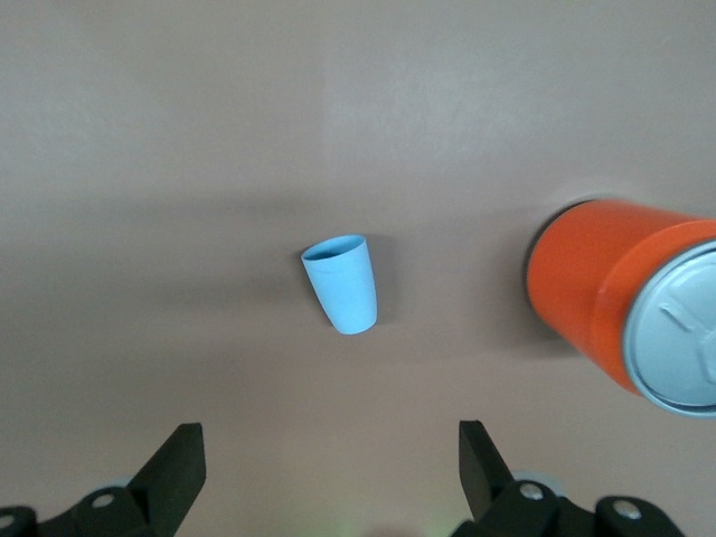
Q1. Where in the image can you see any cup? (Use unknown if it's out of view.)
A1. x=345, y=284

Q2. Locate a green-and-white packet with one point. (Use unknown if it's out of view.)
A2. unknown

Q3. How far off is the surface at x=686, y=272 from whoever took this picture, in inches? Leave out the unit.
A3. 13.7

